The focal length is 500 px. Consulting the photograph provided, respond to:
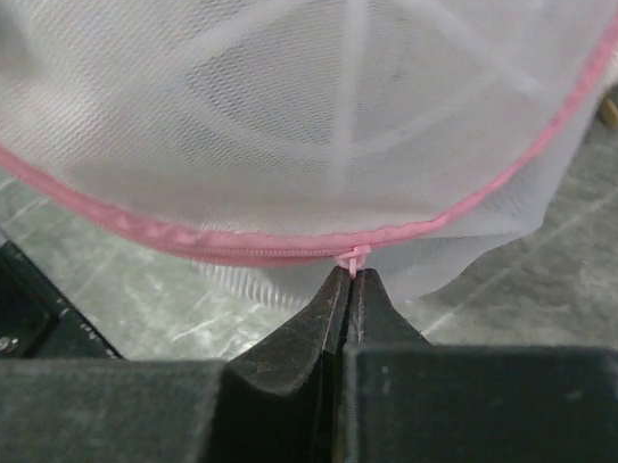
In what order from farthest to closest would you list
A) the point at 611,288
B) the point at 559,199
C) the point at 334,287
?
the point at 559,199 > the point at 611,288 > the point at 334,287

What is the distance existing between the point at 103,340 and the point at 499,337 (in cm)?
29.3

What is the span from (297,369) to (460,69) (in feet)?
0.30

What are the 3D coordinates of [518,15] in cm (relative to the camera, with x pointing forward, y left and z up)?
(12.5, -5.6, 5.8)

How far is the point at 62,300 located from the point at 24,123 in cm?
37.2

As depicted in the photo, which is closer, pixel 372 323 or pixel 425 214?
pixel 372 323

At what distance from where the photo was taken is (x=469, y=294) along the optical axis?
29.3 centimetres

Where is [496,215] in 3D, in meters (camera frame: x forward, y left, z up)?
(0.145, -0.057, 0.005)

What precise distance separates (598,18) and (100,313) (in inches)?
15.37

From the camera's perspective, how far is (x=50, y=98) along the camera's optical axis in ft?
0.31

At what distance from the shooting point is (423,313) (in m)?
0.30

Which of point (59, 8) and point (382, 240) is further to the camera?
point (382, 240)

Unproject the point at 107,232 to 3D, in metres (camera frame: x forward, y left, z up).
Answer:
(0.441, 0.167, -0.001)

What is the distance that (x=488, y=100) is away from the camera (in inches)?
5.12

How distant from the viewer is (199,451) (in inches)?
1.27

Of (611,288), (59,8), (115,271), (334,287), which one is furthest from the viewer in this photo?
(115,271)

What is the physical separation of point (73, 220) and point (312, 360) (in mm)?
439

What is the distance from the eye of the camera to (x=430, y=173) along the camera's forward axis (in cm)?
13.4

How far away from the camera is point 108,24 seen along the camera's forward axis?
0.298 feet

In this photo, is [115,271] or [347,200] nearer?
[347,200]

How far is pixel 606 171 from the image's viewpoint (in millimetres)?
284

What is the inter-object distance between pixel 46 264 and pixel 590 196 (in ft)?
1.42

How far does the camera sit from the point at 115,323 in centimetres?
39.9
